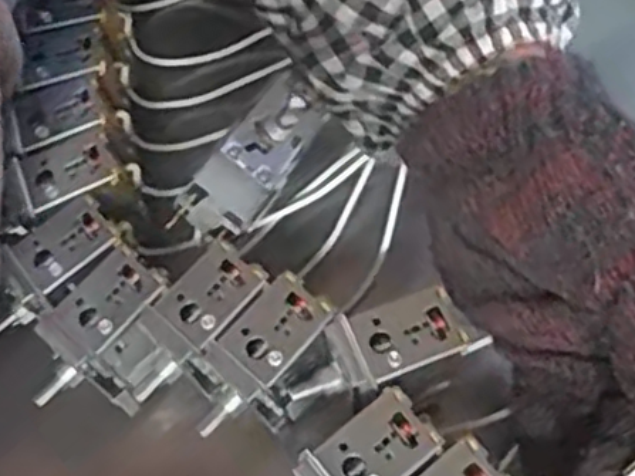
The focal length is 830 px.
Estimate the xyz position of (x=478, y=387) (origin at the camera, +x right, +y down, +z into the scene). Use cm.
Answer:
(5.9, 5.5, 30.7)

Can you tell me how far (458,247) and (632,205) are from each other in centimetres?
5.8

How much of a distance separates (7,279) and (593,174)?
0.177 metres

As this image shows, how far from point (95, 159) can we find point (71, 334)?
0.207 feet

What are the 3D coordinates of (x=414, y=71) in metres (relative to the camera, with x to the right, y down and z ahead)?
(0.030, -0.051, 0.257)

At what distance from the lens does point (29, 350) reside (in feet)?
1.046

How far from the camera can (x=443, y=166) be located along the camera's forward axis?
0.829ft

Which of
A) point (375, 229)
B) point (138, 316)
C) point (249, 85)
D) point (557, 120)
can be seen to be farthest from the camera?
point (249, 85)

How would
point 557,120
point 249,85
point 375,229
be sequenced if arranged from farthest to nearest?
point 249,85 → point 375,229 → point 557,120

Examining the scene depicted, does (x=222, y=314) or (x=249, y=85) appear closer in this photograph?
(x=222, y=314)

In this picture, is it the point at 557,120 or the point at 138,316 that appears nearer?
the point at 557,120

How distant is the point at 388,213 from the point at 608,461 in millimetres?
124

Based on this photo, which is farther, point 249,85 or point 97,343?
point 249,85

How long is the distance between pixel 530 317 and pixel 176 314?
0.105 meters

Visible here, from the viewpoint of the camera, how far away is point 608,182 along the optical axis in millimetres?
218

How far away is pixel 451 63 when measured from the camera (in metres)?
0.249

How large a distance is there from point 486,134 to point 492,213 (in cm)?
2.3

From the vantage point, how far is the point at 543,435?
25.3 centimetres

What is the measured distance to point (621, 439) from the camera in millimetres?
227

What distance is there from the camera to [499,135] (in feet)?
0.777

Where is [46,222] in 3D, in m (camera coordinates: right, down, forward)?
(-0.089, -0.005, 0.269)

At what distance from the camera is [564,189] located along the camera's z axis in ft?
0.720

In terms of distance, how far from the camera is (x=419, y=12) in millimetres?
255
